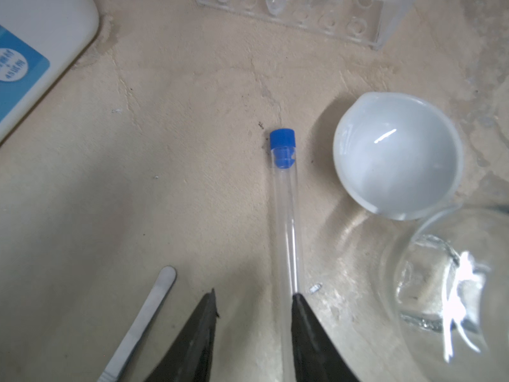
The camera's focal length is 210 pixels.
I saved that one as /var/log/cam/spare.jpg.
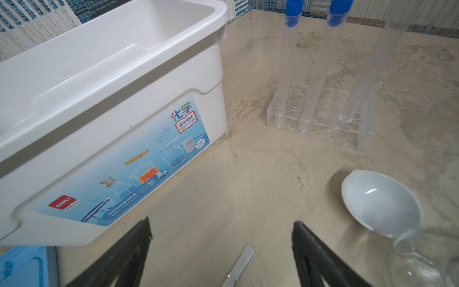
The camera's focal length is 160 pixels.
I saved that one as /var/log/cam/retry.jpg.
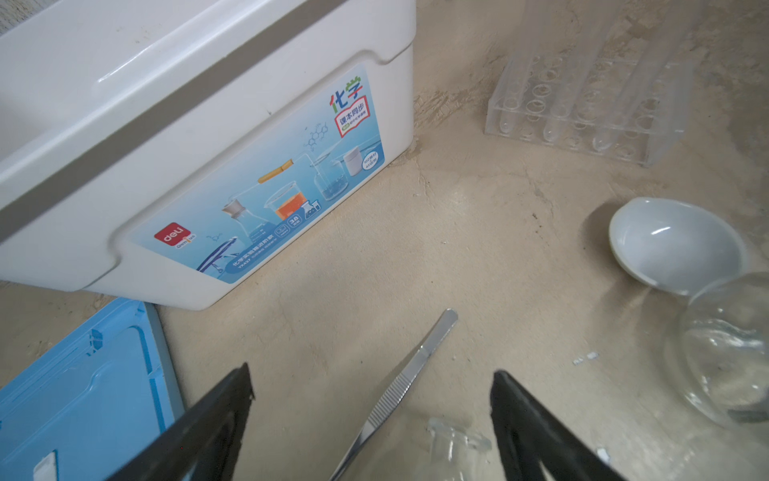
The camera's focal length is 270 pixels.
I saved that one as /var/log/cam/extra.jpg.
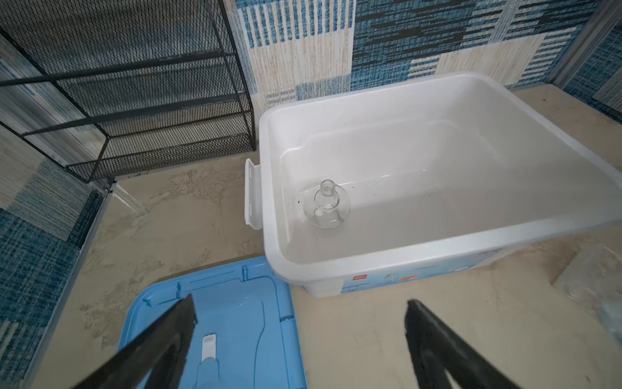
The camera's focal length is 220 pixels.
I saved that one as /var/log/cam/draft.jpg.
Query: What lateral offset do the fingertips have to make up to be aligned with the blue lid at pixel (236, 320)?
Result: That's 87 millimeters to the left.
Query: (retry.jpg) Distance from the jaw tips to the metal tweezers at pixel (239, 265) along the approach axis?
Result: About 38 millimeters.
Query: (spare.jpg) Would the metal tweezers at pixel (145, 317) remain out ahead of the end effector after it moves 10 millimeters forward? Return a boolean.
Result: True
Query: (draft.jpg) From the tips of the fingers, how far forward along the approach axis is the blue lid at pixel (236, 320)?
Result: Looks like 138 millimeters.
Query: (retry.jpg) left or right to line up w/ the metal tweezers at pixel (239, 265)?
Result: Hmm, right.
